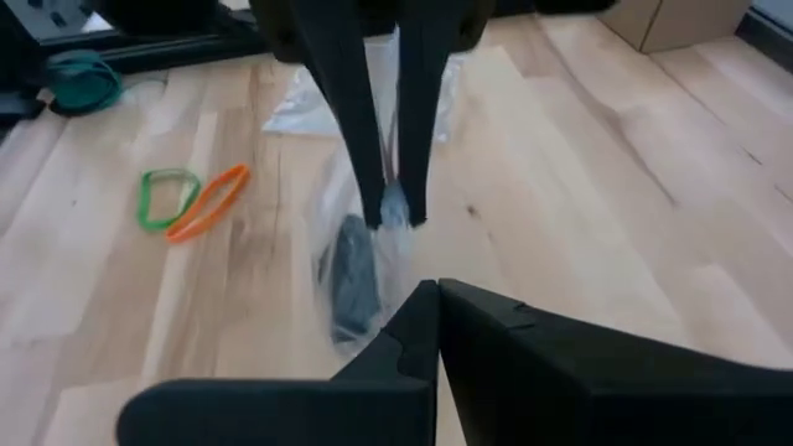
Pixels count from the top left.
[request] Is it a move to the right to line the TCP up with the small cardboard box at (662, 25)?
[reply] Yes
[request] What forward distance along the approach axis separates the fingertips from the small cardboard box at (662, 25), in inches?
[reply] About 13 inches, forward only.
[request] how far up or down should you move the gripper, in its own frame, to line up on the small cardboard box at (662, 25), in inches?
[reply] You'd move 4 inches up.
